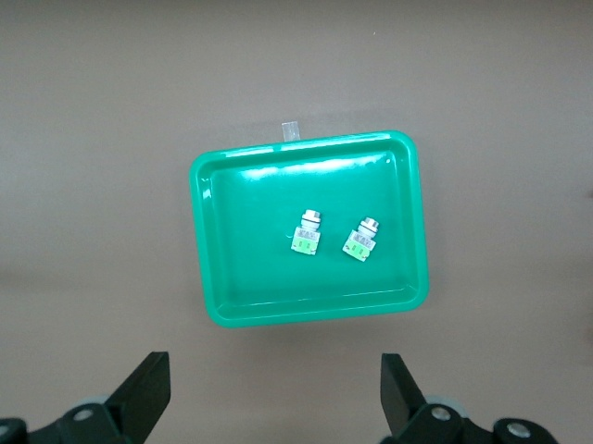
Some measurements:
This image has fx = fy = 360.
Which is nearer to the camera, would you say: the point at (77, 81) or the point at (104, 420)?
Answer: The point at (104, 420)
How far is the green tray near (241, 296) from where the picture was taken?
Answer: 56.0 cm
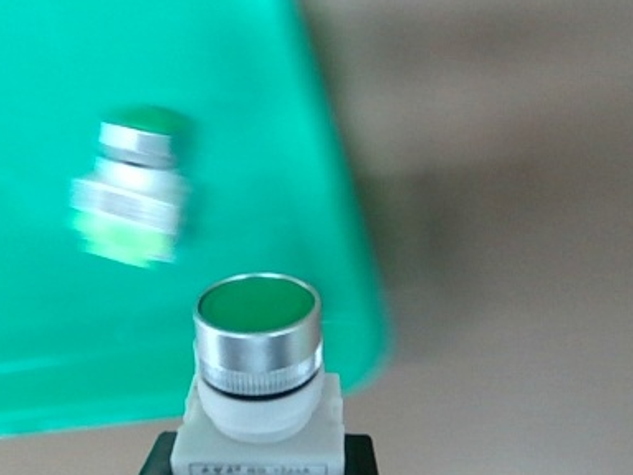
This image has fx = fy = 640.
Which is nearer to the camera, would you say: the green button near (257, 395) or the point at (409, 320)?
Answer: The green button near (257, 395)
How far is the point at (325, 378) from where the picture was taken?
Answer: 16.4 cm
